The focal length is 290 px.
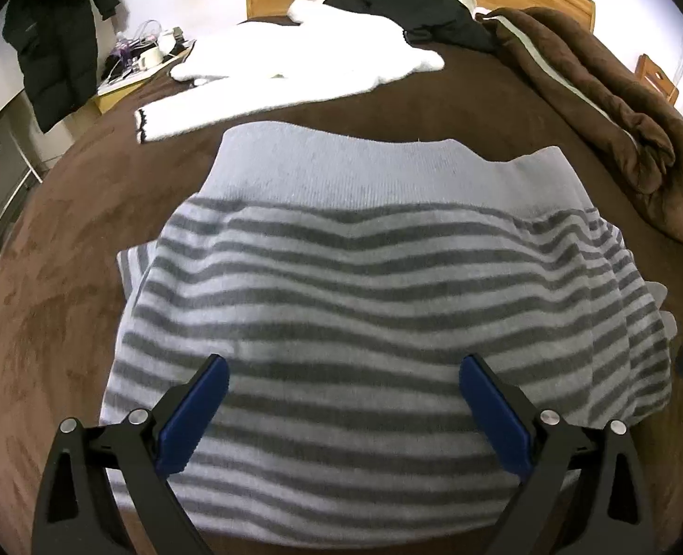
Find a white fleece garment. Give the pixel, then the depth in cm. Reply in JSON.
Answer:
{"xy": [291, 75], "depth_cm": 35.1}

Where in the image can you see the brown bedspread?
[59, 295]

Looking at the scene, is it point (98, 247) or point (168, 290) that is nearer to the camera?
point (168, 290)

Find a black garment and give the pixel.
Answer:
(423, 10)

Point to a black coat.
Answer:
(59, 46)

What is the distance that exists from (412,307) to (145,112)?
1.386 ft

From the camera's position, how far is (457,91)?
0.39 meters

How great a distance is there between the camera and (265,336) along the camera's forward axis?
0.12 m

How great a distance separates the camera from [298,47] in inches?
16.70

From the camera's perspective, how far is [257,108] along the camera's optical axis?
12.22 inches

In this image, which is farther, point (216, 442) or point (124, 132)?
point (124, 132)

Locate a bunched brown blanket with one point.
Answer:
[609, 107]

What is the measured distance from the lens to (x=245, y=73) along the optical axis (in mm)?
348

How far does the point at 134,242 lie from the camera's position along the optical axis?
20.7 cm

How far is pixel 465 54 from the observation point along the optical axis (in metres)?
0.54

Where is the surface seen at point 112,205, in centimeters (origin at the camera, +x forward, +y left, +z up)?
(22.6, 24.3, 7.6)

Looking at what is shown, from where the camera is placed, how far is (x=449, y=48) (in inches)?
21.95

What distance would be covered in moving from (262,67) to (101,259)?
375 mm

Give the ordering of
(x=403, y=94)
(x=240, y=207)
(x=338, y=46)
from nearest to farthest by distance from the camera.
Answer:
1. (x=240, y=207)
2. (x=403, y=94)
3. (x=338, y=46)

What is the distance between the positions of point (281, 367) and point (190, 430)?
2.03 inches

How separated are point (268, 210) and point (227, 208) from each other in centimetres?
2.9

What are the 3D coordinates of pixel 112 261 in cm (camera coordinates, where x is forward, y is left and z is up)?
(19.5, 20.3, 1.4)

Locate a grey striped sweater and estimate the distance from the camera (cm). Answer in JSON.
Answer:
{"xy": [376, 295], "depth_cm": 14.7}
